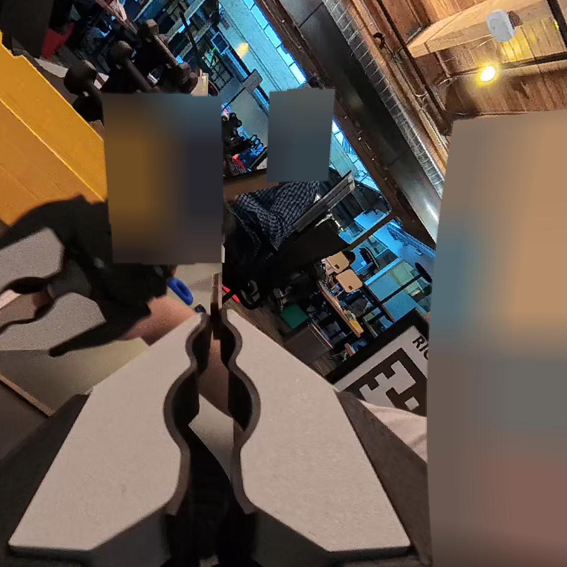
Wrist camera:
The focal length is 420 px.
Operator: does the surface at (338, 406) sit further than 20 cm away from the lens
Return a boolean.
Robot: False
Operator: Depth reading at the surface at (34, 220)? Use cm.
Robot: 23.6 cm.
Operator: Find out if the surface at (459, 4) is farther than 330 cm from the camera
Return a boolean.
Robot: True
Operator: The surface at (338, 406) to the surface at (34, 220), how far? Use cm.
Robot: 22.4 cm.
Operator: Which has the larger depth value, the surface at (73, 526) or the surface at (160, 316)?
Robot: The surface at (160, 316).
